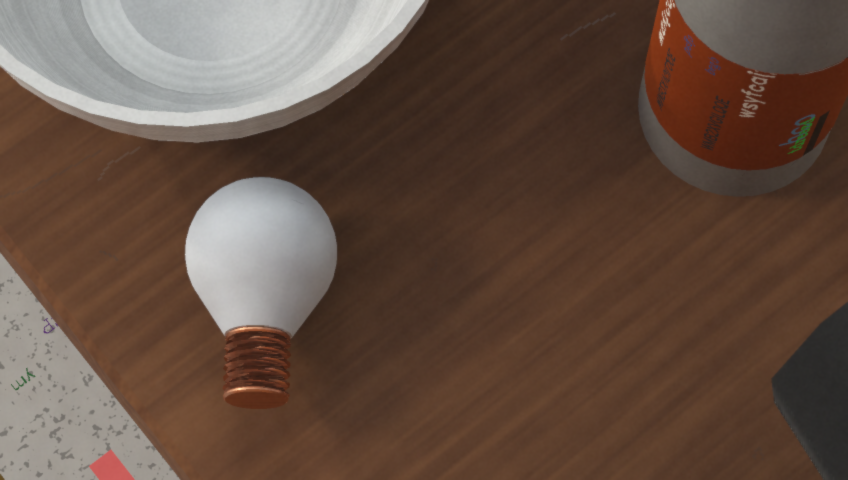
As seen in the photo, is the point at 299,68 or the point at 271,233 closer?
the point at 271,233

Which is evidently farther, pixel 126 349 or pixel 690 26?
pixel 126 349

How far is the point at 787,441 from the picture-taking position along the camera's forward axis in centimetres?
42.1

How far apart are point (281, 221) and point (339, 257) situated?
1.30 inches

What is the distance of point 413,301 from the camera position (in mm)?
432

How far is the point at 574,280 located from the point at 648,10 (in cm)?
6.9

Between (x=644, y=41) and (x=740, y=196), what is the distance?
0.043 meters

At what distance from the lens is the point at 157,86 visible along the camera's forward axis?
17.54 inches

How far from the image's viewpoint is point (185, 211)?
0.440 m

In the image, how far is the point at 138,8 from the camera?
454 mm

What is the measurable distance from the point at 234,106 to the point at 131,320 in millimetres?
52

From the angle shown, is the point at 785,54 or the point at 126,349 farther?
the point at 126,349

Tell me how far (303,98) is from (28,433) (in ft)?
2.493

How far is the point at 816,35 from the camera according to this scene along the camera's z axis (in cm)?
37.2

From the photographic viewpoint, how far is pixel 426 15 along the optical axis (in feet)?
1.502

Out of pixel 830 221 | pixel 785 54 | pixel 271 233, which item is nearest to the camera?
pixel 785 54

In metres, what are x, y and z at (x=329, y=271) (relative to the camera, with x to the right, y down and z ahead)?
(-0.020, 0.007, 0.414)

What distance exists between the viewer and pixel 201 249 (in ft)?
1.340

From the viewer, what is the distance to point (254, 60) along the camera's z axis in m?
0.449

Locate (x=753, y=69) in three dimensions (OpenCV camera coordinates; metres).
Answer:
(0.064, -0.033, 0.384)

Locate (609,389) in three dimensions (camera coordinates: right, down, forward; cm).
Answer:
(4.0, 3.2, 42.5)

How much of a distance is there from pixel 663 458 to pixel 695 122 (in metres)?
0.071

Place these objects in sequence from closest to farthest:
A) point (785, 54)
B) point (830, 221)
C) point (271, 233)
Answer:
point (785, 54) → point (271, 233) → point (830, 221)
